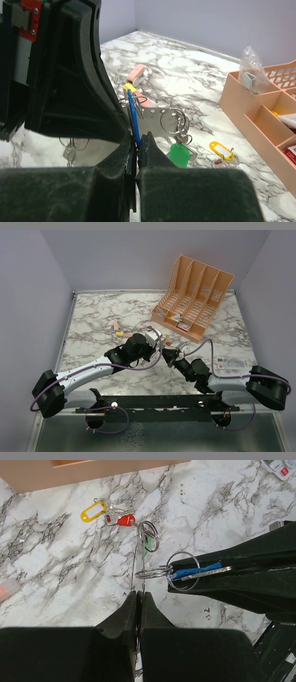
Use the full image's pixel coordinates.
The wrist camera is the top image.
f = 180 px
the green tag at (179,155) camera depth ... 19 centimeters.
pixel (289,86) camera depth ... 44 centimeters.
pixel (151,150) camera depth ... 10 centimeters.
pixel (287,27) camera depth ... 48 centimeters.
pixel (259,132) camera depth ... 32 centimeters.
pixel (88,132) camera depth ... 16 centimeters.
